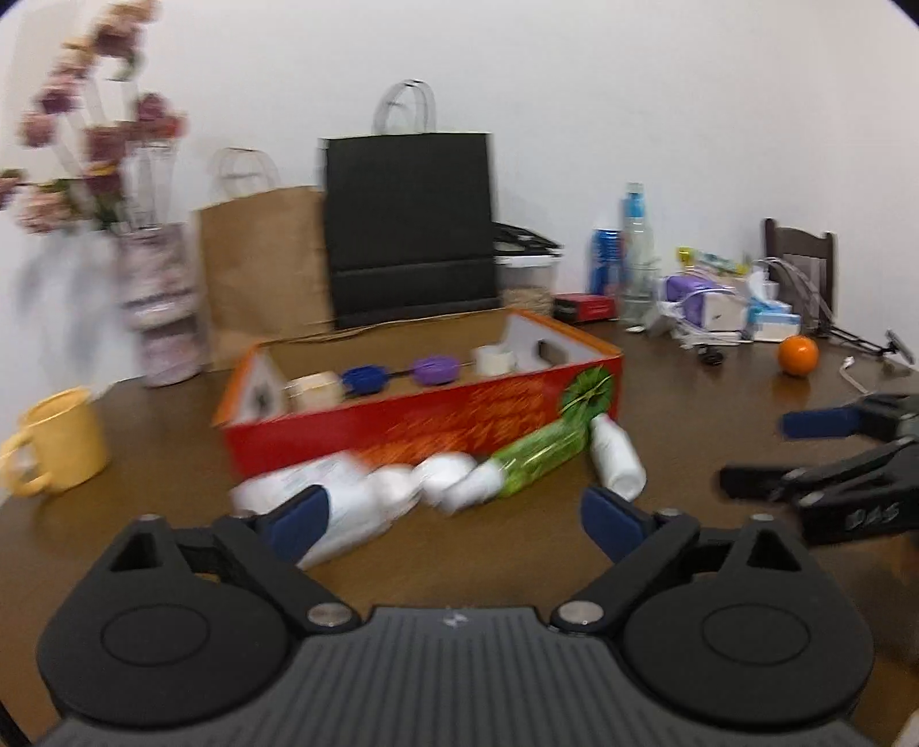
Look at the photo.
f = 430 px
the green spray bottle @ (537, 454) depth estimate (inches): 11.9
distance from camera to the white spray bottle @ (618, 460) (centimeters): 28.4
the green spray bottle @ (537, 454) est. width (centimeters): 3.2
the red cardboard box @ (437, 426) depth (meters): 0.314
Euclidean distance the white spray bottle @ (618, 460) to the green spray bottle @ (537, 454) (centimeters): 5.8
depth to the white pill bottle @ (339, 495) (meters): 0.236
